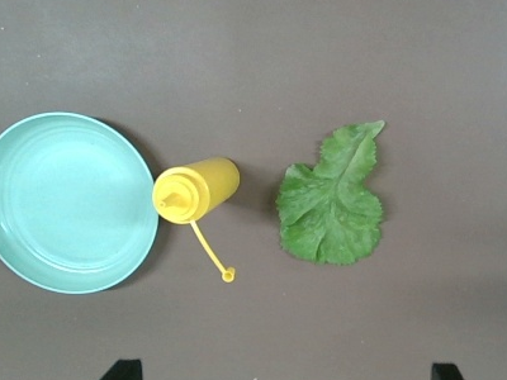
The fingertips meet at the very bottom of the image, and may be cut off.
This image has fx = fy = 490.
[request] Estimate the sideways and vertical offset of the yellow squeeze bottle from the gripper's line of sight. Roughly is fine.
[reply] Left: 4 inches, up: 1 inch
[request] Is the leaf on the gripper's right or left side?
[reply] Right
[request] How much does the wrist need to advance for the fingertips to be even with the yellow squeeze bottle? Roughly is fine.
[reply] 9 inches
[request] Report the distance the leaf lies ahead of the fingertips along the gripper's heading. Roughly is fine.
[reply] 15 inches
